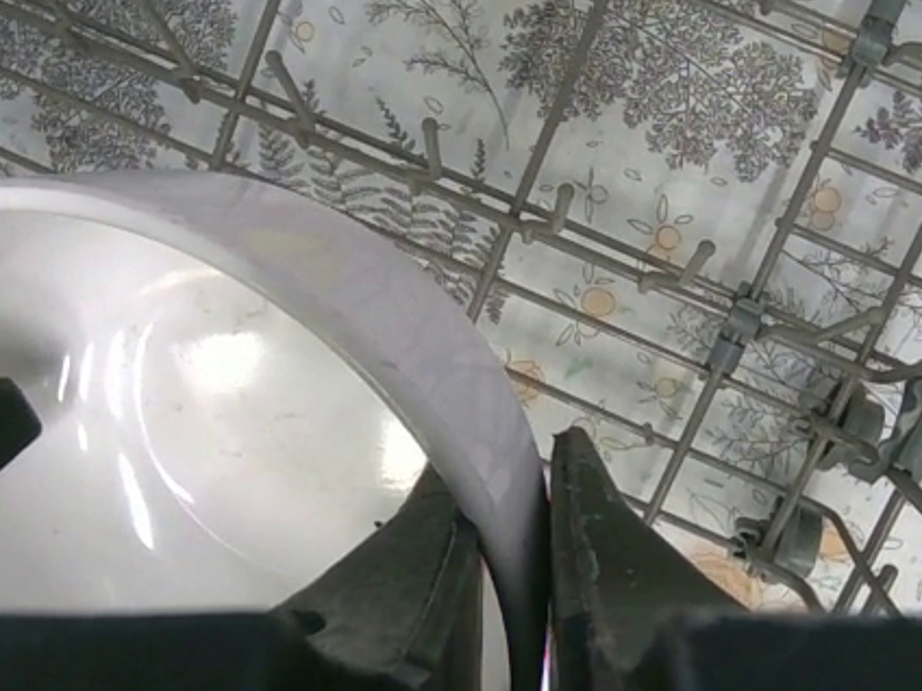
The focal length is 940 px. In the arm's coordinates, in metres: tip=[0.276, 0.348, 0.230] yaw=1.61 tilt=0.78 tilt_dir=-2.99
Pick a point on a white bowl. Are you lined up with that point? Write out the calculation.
White bowl: at (240, 357)
Spot straight below the gripper: (586, 326)
Offset right in the image ~ -0.046 m
Offset up in the image ~ 0.014 m (as if seen from straight overhead; perspective puts the point's pixel below the landing spot)
Image right, in the arm's axes = (cos(yaw), sin(yaw)) = (cos(1.61), sin(1.61)) = (-0.039, 0.999)
Image up, in the arm's axes = (-sin(yaw), cos(yaw)) = (-0.999, -0.039)
Move = offset right * image right + offset up * image up = -0.046 * (-0.039, 0.999) + 0.014 * (-0.999, -0.039) = (-0.012, -0.046) m
Target = tip + move = (0.276, 0.348) + (-0.012, -0.046) = (0.264, 0.302) m
Length of the move = sqrt((-0.012)**2 + (-0.046)**2) = 0.048 m
Lined up (within 0.02 m)? 0.048 >= 0.02, so no
